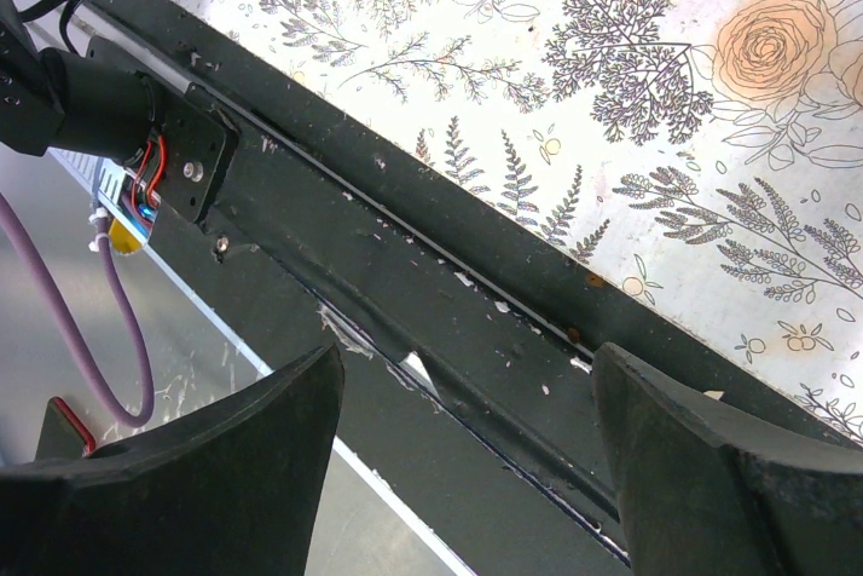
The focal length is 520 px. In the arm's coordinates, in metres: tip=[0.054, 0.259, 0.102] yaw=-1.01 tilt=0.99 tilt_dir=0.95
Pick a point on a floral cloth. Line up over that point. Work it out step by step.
Floral cloth: pixel (718, 139)
Where the gripper would land: (580, 333)
Offset right in the image ≈ 0.058 m
Offset up in the image ≈ 0.079 m
Image right, in the arm's axes = (cos(yaw), sin(yaw)) = (cos(-1.01), sin(-1.01)) = (0.532, -0.847)
Image up, in the arm's axes = (-sin(yaw), cos(yaw)) = (0.847, 0.532)
Move = offset right × image right + offset up × image up = 0.058 × (0.532, -0.847) + 0.079 × (0.847, 0.532) = (0.098, -0.007) m
Goal = tip + move = (0.054, 0.259) + (0.098, -0.007) = (0.152, 0.252) m
Distance to move = √(0.098² + (-0.007)²) = 0.098 m
Lined up before the move (within 0.02 m)? 0.098 ≥ 0.02, so no
